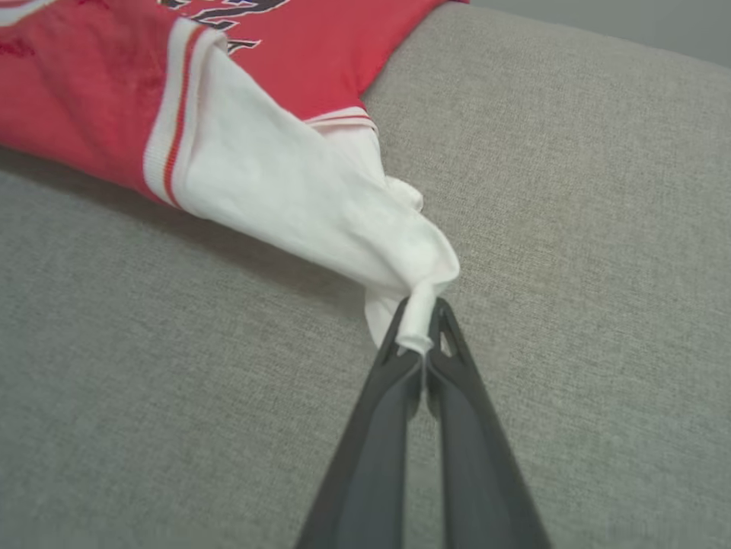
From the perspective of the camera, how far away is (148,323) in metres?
0.168

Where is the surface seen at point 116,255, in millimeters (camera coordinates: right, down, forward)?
(-114, -9, 184)

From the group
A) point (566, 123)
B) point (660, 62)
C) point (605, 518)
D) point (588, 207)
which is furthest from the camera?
point (660, 62)

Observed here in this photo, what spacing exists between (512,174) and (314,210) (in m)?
0.121

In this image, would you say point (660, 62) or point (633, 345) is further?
point (660, 62)

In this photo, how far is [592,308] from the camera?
0.154 m

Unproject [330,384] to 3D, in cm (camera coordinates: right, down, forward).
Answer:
(-1.4, 4.3, 14.9)

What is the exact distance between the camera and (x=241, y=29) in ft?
0.848

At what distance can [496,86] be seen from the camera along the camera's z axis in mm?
231

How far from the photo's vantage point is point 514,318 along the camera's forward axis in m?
0.154

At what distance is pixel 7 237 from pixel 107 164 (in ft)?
0.307

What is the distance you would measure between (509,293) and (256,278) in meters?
0.111

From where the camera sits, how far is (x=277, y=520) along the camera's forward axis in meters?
0.133

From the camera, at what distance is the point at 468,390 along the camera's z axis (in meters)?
0.072

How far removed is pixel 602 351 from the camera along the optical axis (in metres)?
0.145

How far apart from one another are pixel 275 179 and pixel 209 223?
0.248 ft

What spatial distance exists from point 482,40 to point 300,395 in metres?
0.271

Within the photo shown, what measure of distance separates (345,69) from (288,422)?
0.194m

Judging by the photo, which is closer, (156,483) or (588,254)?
(156,483)

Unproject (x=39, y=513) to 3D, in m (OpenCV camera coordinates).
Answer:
(-0.120, 0.088, 0.145)

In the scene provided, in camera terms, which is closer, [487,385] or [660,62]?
[487,385]

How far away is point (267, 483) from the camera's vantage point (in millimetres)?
138

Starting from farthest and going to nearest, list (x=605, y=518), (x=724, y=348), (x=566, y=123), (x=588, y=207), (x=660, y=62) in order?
(x=660, y=62)
(x=566, y=123)
(x=588, y=207)
(x=724, y=348)
(x=605, y=518)
